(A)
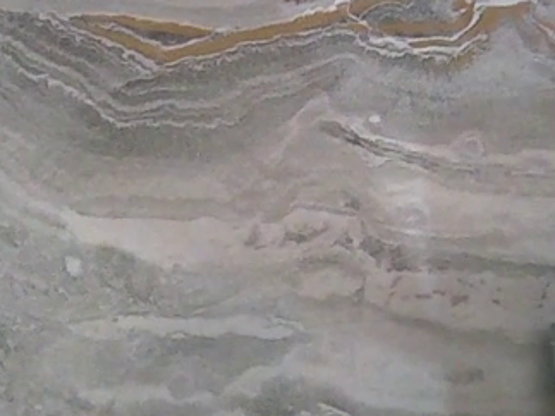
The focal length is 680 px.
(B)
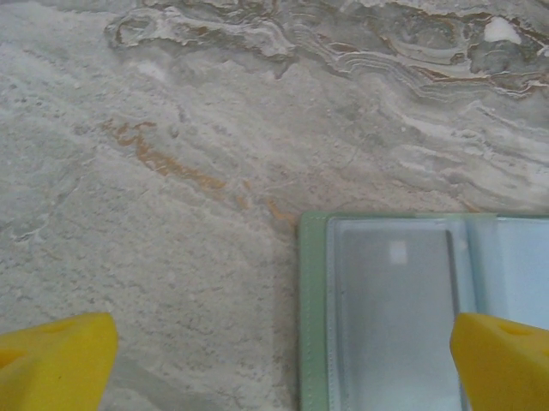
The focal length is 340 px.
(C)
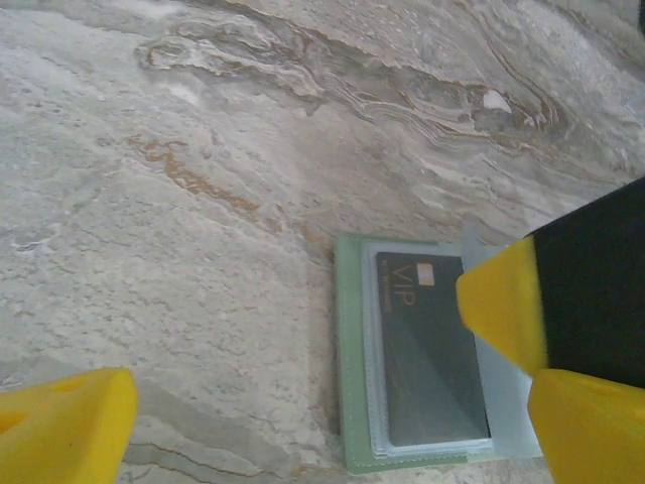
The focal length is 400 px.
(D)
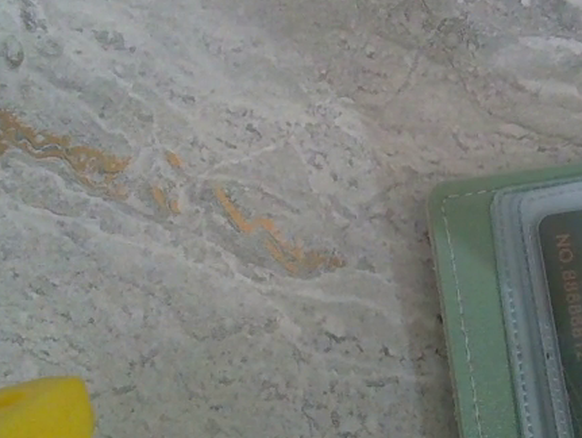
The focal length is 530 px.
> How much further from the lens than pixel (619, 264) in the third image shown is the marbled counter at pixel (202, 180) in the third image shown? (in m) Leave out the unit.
0.11
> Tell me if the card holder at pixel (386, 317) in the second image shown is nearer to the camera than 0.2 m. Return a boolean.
True
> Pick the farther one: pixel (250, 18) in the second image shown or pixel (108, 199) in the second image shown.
pixel (250, 18) in the second image shown
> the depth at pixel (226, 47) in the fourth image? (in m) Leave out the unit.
0.12
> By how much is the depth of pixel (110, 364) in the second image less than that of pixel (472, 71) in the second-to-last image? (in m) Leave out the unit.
0.18
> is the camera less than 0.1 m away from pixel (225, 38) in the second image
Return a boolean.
False
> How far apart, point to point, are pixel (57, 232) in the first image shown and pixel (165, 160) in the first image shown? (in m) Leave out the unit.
0.02
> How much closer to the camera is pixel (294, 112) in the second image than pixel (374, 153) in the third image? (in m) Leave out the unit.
0.05
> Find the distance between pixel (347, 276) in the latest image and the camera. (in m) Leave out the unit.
0.12
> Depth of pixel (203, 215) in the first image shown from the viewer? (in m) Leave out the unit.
0.11
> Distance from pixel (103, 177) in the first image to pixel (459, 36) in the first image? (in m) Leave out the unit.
0.06
